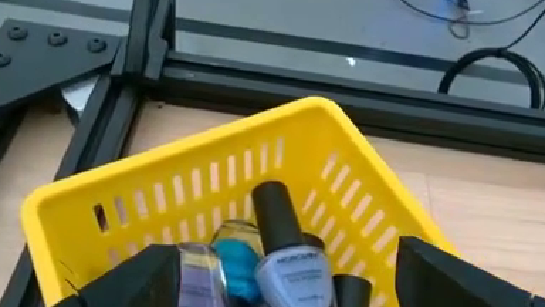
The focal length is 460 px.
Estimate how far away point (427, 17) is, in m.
1.81
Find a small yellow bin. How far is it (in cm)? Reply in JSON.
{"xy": [159, 198], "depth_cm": 16.2}
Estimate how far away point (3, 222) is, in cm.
19.4
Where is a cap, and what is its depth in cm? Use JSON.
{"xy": [276, 216], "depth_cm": 17.1}
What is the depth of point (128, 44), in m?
0.21
